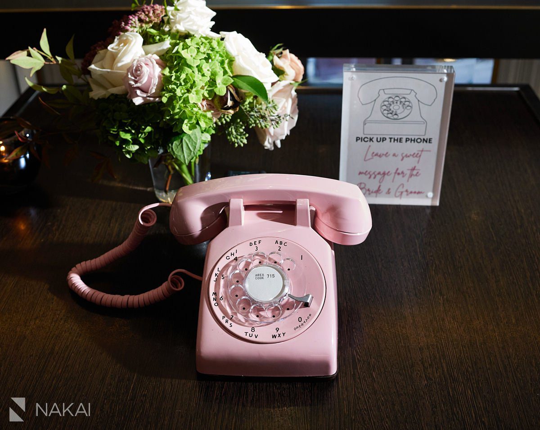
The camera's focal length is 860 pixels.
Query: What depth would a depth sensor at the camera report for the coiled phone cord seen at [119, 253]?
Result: approx. 1.105 meters
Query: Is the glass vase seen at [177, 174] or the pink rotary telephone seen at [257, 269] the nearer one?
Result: the pink rotary telephone
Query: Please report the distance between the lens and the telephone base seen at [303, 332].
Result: approx. 0.941 meters
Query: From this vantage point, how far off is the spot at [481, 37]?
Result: approx. 1.477 meters
